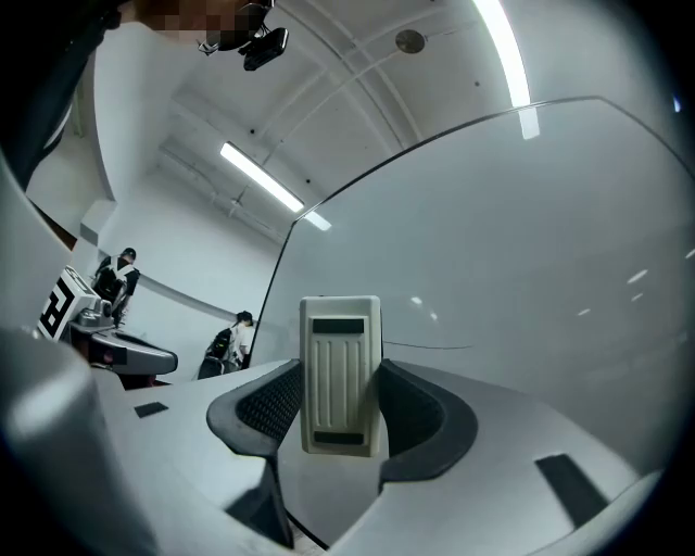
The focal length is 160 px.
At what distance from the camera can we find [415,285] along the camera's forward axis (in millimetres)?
228

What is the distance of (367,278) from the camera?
295mm

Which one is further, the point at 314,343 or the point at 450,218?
the point at 450,218

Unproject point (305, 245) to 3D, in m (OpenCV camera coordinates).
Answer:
(-0.141, -0.106, 0.538)

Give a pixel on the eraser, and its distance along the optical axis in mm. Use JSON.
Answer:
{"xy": [339, 374], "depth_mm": 90}

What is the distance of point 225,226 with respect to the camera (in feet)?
8.639

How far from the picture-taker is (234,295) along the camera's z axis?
8.637 feet

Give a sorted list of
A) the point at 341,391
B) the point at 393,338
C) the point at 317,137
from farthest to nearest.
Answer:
the point at 317,137 → the point at 393,338 → the point at 341,391

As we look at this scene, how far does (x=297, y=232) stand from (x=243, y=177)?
8.334 ft

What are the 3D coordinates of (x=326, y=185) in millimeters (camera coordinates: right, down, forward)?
(-345, -1503, 2459)

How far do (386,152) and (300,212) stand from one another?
180.8cm

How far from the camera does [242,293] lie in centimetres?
276.7

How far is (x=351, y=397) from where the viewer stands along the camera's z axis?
0.298 feet

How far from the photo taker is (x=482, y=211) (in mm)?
195

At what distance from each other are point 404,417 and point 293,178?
116.65 inches

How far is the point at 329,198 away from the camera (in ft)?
1.954

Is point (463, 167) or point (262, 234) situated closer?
point (463, 167)

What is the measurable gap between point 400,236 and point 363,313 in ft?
0.751
